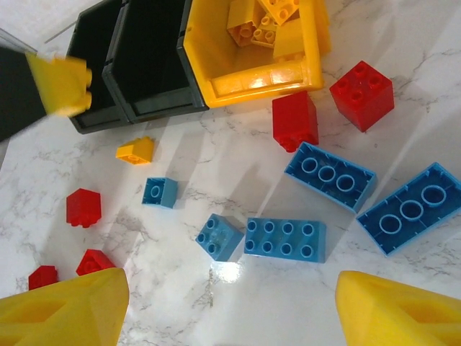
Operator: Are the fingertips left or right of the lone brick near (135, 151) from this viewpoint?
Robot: right
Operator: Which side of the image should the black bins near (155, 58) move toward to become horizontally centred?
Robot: right
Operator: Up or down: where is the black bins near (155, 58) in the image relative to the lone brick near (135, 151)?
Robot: up
